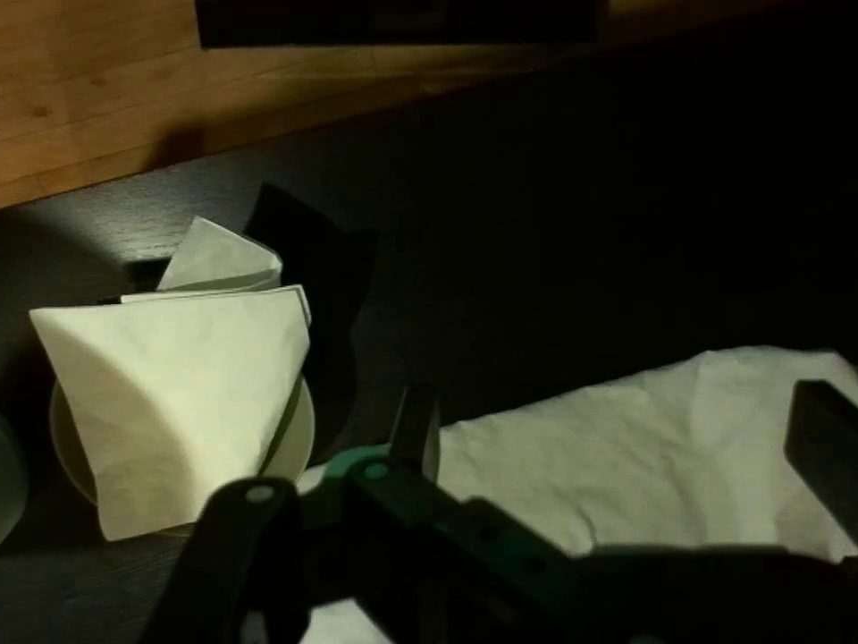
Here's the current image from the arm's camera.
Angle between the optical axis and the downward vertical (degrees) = 12°
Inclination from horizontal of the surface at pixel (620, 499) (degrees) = 2°
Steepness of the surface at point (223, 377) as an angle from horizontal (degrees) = 16°
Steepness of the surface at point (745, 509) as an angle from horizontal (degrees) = 29°
